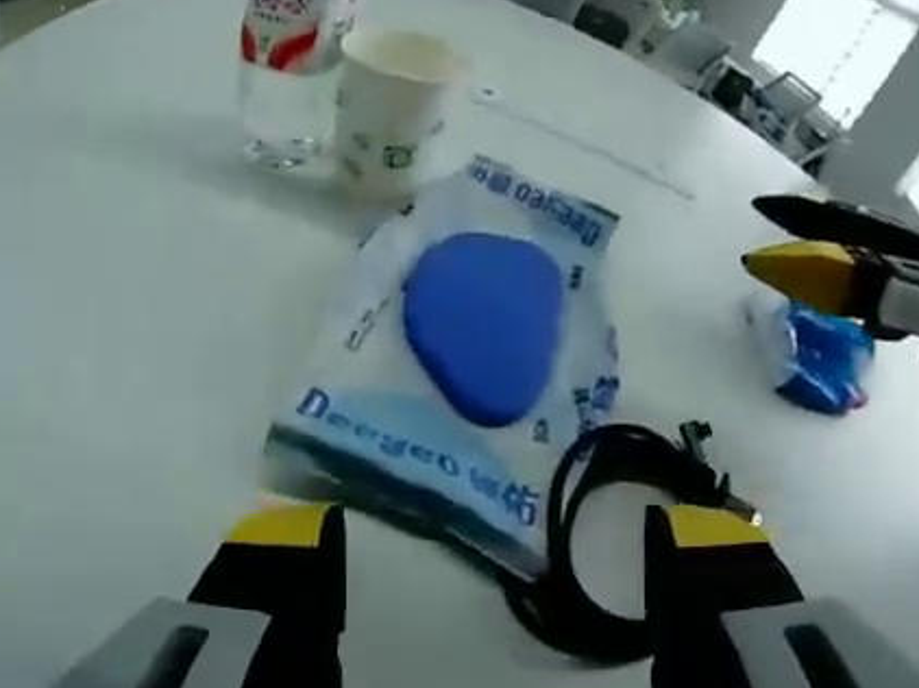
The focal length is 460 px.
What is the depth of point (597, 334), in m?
0.234
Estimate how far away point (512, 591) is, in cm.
14.3
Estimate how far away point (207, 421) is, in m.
0.139
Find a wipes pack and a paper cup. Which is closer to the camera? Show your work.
Wipes pack: pixel (369, 423), depth ≈ 15.5 cm
Paper cup: pixel (401, 77), depth ≈ 18.9 cm
Compare the depths: 15.5 < 18.9
Closer: wipes pack
